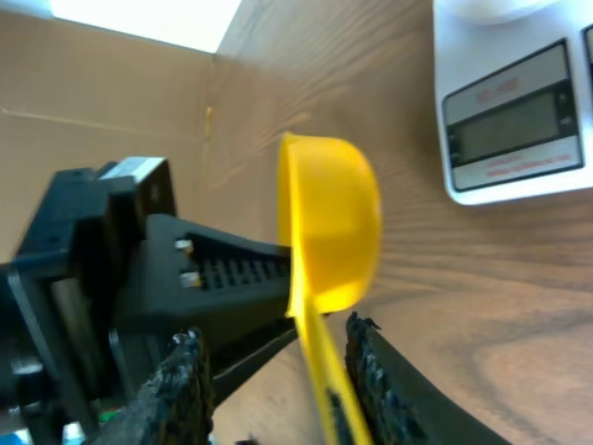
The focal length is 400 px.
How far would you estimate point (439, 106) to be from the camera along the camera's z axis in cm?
24.0

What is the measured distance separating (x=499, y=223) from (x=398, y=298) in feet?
0.304

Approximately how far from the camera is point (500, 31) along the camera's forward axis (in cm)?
20.4

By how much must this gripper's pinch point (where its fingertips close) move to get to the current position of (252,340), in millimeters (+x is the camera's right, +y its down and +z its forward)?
(-7, 7, 45)

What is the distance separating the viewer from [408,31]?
0.305 m

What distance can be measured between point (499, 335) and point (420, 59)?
0.189 m

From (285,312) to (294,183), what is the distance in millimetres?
45

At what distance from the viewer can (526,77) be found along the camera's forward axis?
0.193m

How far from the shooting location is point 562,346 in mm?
189

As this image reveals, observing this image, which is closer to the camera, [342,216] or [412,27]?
[342,216]

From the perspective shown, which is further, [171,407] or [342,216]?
[342,216]

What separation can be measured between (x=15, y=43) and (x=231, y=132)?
19.39 inches

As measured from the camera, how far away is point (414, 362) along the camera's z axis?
0.269 m

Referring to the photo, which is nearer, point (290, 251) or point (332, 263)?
point (332, 263)

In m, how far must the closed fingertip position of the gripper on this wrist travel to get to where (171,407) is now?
0.029

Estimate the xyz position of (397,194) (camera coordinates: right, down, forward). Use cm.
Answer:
(7.3, -2.0, 30.0)

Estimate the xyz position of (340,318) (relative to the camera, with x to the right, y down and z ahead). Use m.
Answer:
(0.037, 0.083, 0.354)

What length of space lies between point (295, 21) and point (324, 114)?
172 mm

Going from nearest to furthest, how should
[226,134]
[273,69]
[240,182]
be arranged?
[273,69] → [240,182] → [226,134]

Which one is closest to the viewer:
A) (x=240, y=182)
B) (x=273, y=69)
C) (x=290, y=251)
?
(x=290, y=251)

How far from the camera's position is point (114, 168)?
18.2 cm

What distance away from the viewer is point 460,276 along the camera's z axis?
0.243 m

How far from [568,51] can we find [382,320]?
7.79 inches

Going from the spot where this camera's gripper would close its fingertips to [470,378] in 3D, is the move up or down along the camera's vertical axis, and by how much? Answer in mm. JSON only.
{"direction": "down", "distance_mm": 53}

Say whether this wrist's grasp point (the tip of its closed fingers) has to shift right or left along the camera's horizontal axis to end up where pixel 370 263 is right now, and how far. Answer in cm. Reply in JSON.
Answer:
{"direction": "right", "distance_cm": 3.1}

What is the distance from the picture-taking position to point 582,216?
187mm

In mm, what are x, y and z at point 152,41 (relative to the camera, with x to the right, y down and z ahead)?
(-327, -412, 880)
